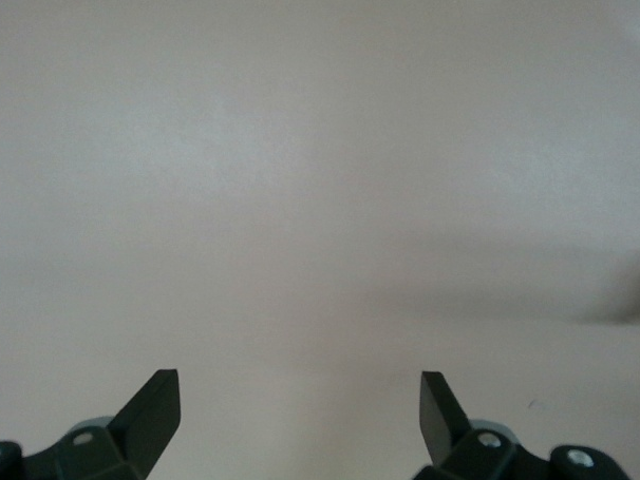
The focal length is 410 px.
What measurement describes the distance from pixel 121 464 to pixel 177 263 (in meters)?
0.585

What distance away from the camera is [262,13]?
592mm

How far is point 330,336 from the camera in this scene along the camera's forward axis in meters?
0.653

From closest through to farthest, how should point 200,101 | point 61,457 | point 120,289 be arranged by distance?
point 61,457 → point 200,101 → point 120,289

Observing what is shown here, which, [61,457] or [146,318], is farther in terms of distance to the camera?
[146,318]

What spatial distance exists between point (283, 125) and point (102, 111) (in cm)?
27.5

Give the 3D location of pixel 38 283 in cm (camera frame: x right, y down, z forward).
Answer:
(-45.4, 7.0, 66.0)

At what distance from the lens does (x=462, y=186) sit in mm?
614

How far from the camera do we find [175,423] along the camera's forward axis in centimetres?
15.3

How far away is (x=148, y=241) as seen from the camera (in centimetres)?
64.4

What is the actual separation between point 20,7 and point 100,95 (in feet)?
0.542

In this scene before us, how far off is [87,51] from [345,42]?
1.262ft

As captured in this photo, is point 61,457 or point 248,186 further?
point 248,186

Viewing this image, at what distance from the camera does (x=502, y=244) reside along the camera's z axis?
0.623 meters

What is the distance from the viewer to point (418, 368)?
0.654m

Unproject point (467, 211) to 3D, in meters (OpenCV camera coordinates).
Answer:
(0.224, -0.043, 0.619)

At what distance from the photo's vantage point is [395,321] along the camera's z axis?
2.118 ft

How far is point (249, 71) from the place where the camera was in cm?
60.3

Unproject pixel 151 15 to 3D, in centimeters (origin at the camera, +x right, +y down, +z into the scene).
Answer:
(-24.7, -33.0, 59.9)

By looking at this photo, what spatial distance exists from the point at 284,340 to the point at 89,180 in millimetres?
393

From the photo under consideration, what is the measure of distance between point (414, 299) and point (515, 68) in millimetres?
373

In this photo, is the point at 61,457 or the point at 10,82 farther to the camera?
the point at 10,82

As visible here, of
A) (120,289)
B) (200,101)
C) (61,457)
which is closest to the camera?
(61,457)
